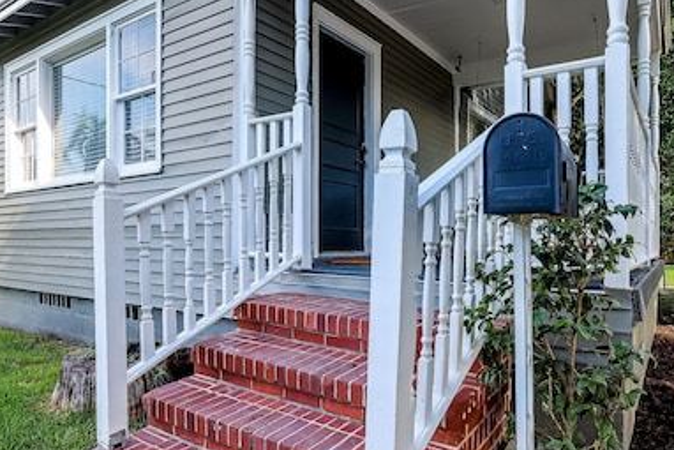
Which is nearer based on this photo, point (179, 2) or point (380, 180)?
point (380, 180)

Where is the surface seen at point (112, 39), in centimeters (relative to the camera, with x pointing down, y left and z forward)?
(-177, 216, 499)

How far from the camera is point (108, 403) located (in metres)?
2.37

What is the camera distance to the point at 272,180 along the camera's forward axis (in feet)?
11.3

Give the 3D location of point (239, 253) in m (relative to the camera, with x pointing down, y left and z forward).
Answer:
(0.19, 0.62, 3.22)

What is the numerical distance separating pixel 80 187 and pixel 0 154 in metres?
1.89

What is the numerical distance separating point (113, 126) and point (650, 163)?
15.7ft

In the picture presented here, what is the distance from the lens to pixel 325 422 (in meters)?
2.19

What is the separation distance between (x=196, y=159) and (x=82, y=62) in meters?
2.42

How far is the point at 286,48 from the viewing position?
13.7 feet

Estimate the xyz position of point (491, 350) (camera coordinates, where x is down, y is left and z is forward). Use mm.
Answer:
(527, -647, 2046)

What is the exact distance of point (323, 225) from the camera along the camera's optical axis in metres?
4.64

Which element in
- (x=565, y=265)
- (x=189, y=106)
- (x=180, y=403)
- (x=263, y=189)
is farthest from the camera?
(x=189, y=106)

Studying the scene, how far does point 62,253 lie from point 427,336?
5.08 meters

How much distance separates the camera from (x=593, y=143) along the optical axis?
2.42 metres

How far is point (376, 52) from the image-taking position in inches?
210

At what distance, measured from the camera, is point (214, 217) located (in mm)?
3950

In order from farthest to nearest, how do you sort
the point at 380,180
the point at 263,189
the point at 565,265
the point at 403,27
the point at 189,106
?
the point at 403,27
the point at 189,106
the point at 263,189
the point at 565,265
the point at 380,180

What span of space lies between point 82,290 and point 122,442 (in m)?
3.39

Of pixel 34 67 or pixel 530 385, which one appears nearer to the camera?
pixel 530 385

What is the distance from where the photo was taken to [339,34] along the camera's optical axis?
189 inches

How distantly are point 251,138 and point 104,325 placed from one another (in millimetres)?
1878

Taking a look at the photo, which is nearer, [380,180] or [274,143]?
[380,180]
